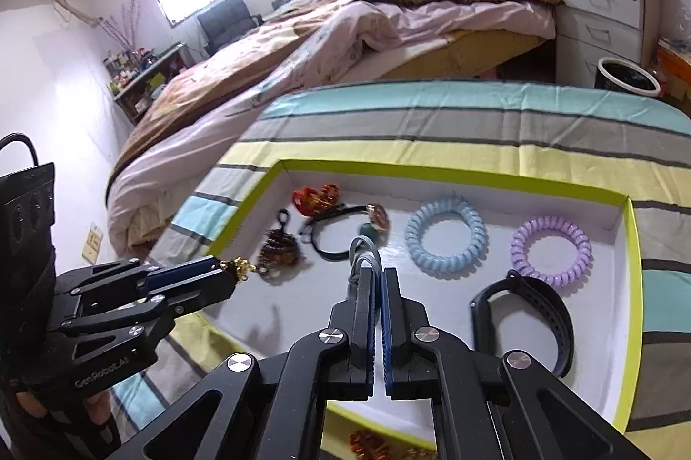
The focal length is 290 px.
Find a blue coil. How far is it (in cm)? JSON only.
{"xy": [433, 263], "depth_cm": 17.3}
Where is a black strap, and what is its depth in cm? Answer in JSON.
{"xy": [528, 288], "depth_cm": 13.3}
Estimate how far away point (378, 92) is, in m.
0.343
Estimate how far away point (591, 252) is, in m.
0.145
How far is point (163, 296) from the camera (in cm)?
12.0
